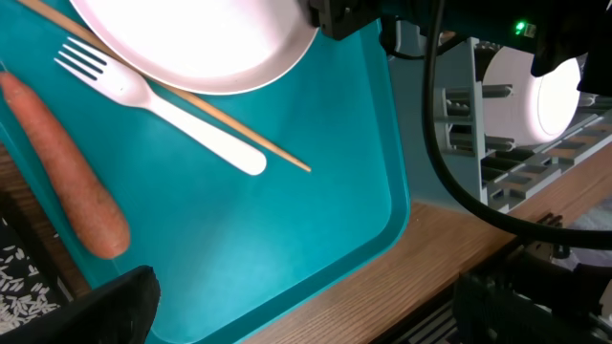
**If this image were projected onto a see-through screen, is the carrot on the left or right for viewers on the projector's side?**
Left.

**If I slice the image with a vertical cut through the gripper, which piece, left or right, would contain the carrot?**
Left.

